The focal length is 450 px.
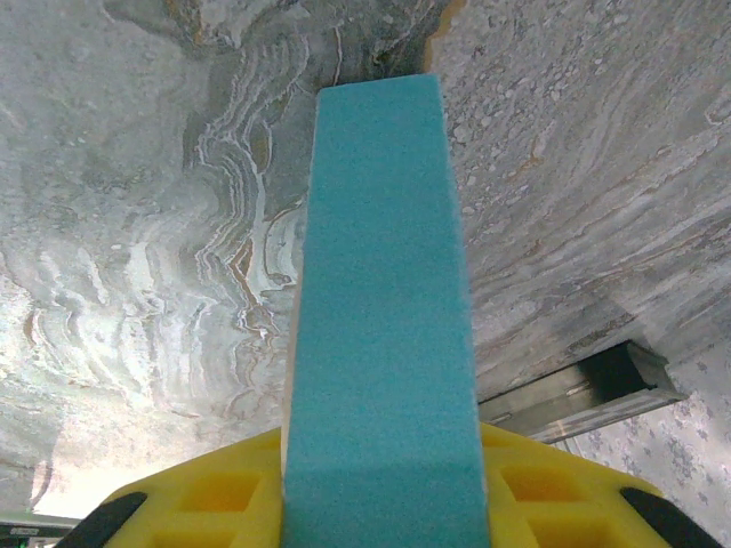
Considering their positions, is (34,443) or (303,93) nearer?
(303,93)

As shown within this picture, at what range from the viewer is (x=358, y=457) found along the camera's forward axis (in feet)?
0.201

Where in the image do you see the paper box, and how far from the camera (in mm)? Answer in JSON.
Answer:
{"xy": [380, 285], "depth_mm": 72}

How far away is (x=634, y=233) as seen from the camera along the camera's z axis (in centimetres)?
20.7

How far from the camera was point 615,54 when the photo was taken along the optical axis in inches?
4.55

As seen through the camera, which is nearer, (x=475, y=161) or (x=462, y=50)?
(x=462, y=50)

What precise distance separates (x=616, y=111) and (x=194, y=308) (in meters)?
0.161

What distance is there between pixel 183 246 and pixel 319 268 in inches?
3.32

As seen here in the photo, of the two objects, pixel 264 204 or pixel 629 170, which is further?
pixel 629 170

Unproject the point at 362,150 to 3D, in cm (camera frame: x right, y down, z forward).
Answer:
(-0.2, -2.4, 8.6)

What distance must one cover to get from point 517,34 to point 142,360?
7.64 inches

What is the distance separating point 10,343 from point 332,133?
15.7 centimetres

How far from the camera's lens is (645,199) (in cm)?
18.4

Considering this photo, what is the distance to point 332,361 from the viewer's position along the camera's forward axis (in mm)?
67

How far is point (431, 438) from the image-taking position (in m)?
0.062

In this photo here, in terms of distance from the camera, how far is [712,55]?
12.4 centimetres

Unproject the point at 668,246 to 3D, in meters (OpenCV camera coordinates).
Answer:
(0.154, -0.015, 0.230)

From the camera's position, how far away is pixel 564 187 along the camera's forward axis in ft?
0.533
